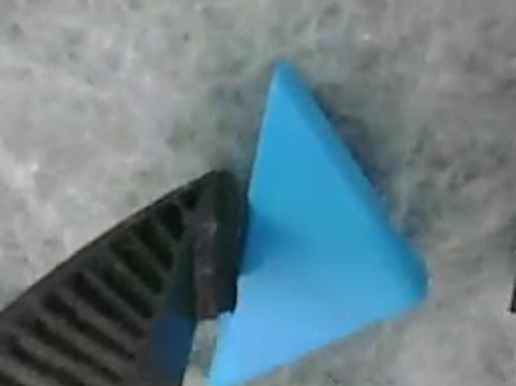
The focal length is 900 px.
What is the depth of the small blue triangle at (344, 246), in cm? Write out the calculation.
Physical size ≈ 2.2 cm
Endpoints: (247, 226), (420, 262)
Apparent size = sqrt((420 - 247)^2 + (262 - 226)^2) = 177 px
Distance = focal length * physical size / apparent size = 900 * 2.2 / 177 = 11.2 cm
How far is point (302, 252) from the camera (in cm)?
11.5
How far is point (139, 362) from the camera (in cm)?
9.2
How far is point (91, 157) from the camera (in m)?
0.12
